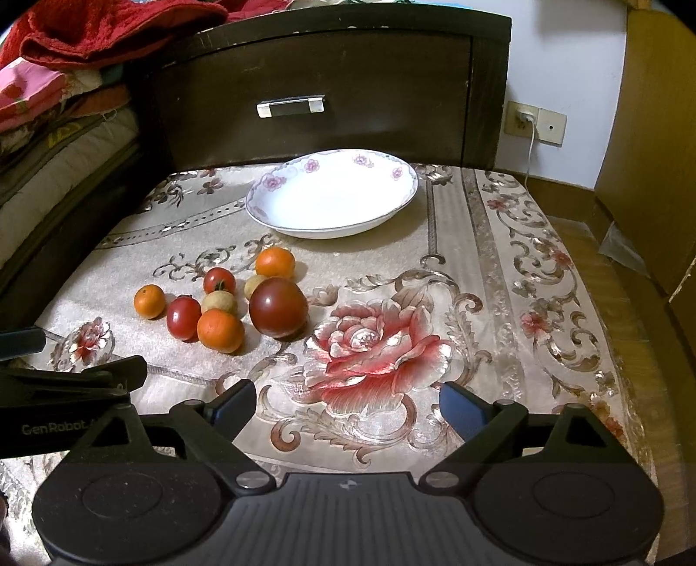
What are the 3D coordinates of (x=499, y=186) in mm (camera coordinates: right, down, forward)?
(188, -153, 358)

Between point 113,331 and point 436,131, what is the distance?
17.02 inches

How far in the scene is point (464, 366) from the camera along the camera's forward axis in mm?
199

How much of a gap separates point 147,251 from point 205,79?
25.3 centimetres

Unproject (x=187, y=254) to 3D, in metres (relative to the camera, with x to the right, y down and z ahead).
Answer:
(-0.173, -0.055, 0.309)

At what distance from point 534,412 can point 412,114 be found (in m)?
0.360

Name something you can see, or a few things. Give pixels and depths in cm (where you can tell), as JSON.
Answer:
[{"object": "cardboard box", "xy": [652, 153]}, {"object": "cord", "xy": [529, 119]}, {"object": "large dark red tomato", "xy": [278, 308], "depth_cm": 20.9}]

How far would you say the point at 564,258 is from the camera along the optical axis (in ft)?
0.860

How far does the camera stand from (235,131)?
1.297ft

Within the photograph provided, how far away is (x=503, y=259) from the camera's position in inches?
10.48

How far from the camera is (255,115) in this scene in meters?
0.375

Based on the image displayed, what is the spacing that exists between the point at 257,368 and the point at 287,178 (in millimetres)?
250

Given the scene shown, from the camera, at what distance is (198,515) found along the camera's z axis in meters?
0.042

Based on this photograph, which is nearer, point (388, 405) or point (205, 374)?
point (388, 405)

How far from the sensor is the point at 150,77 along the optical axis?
0.321 m

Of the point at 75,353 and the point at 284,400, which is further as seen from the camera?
the point at 75,353

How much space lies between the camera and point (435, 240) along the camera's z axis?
29.0cm

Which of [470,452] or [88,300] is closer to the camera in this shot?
[470,452]
